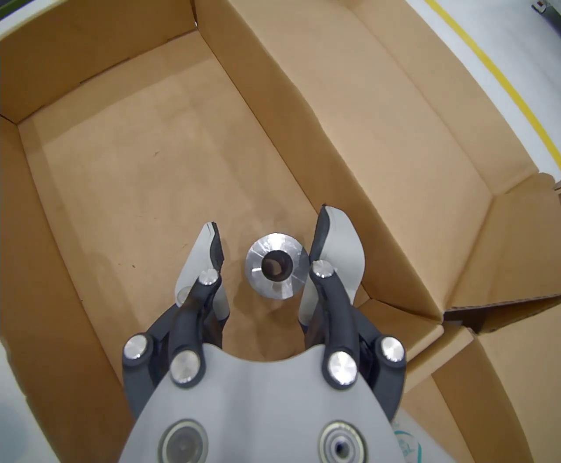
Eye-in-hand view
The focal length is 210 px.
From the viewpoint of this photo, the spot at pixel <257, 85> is 15.8 cm away.
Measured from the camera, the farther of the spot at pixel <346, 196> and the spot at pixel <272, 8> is the spot at pixel <272, 8>.
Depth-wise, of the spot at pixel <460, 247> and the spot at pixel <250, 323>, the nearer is the spot at pixel <460, 247>.
